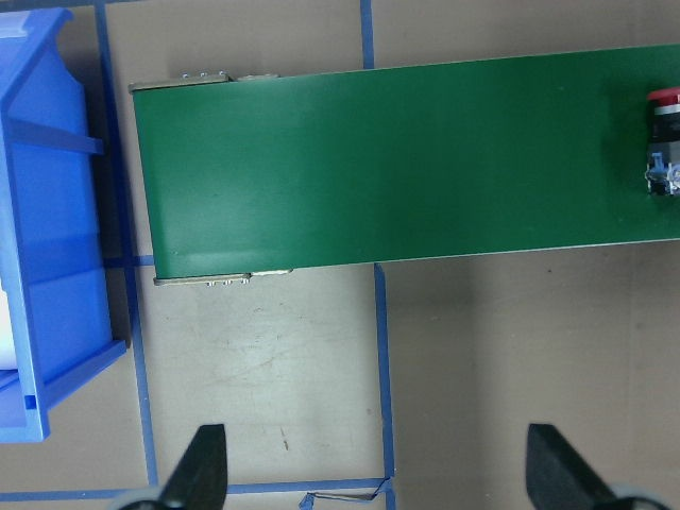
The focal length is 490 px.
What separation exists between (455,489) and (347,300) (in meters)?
0.220

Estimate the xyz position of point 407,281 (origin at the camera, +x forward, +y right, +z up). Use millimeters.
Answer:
(467, 61, -23)

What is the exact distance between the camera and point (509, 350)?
0.473 meters

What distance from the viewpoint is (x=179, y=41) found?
44.4 centimetres

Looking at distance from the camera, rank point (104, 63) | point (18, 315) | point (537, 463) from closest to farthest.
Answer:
point (537, 463) → point (18, 315) → point (104, 63)

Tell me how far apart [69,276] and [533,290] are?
411mm

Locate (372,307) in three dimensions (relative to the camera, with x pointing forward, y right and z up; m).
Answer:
(0.471, 0.028, -0.048)

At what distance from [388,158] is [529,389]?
0.267 metres

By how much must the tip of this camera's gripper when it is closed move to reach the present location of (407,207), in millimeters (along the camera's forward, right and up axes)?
(232, 39, 97)

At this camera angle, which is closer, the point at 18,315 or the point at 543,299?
the point at 18,315

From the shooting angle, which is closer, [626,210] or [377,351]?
[626,210]

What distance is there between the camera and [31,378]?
1.118ft

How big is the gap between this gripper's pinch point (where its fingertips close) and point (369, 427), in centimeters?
34.4

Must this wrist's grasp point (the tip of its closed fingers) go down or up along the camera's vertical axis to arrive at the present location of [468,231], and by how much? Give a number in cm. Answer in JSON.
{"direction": "up", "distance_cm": 7.8}

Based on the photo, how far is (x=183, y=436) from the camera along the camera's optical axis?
49.1cm

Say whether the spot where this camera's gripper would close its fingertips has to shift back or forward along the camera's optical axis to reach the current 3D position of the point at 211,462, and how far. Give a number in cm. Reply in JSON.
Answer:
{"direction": "back", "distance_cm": 3.0}

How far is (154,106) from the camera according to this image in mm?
384

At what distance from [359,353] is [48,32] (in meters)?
0.373

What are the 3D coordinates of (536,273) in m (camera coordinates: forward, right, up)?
(0.464, 0.182, -0.016)

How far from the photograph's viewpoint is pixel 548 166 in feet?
1.273

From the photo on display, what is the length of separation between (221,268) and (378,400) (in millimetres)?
204

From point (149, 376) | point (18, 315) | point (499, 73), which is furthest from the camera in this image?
point (149, 376)

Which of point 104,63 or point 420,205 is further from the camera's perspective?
point 104,63

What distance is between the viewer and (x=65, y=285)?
40.0 cm

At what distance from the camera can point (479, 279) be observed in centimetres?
46.5

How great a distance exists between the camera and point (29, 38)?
0.371m

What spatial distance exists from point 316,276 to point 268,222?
0.305ft
